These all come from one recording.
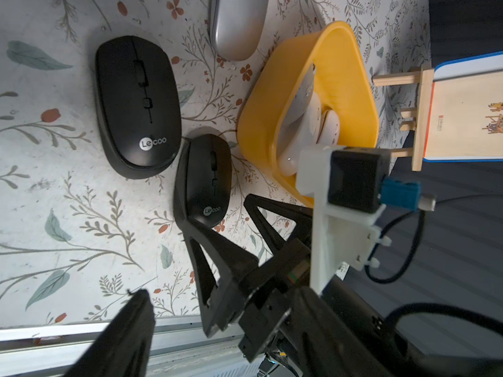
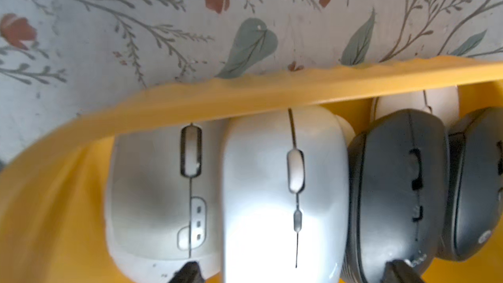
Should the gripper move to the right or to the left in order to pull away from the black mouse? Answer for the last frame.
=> left
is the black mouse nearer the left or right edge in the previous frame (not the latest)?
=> left
